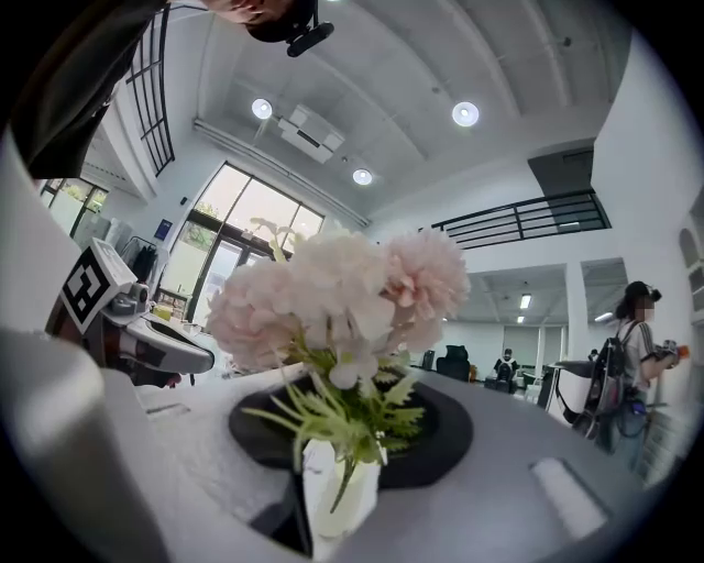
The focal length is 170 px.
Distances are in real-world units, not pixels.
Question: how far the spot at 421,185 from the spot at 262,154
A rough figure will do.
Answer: 4.6 meters

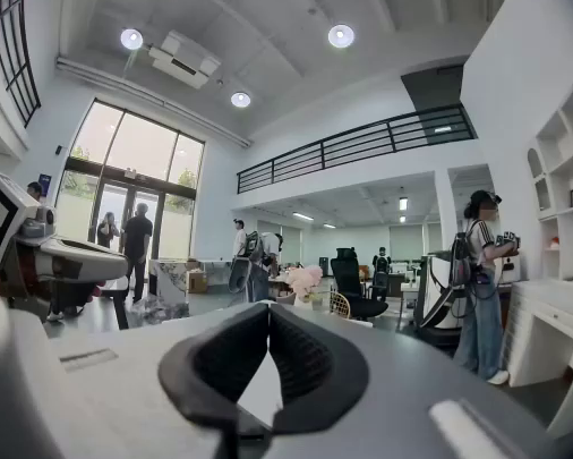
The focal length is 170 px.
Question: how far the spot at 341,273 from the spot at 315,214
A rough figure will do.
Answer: 4.1 meters

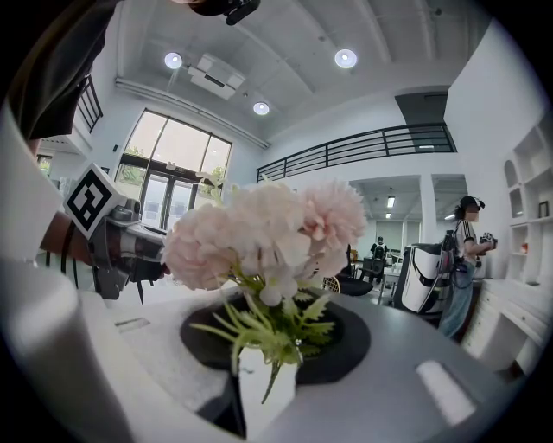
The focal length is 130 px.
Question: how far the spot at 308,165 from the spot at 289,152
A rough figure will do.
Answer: 1.1 meters

